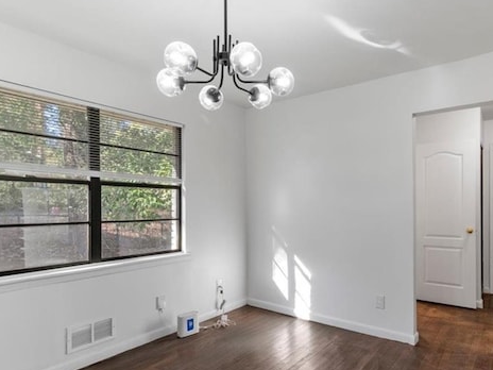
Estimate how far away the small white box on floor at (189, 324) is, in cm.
353.5
